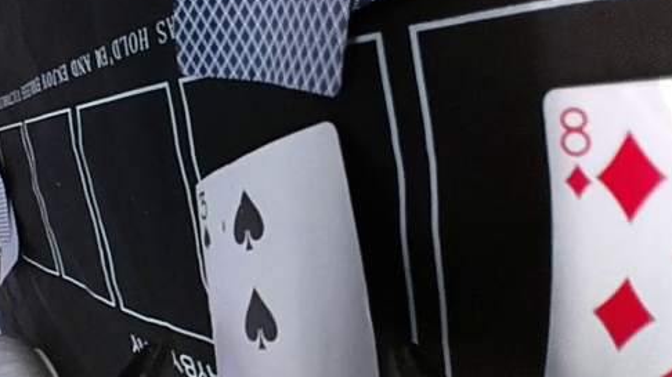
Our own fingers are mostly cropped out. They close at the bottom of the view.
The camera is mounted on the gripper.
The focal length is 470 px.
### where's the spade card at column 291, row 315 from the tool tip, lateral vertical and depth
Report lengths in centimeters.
right 0.2, then up 0.1, then forward 1.5

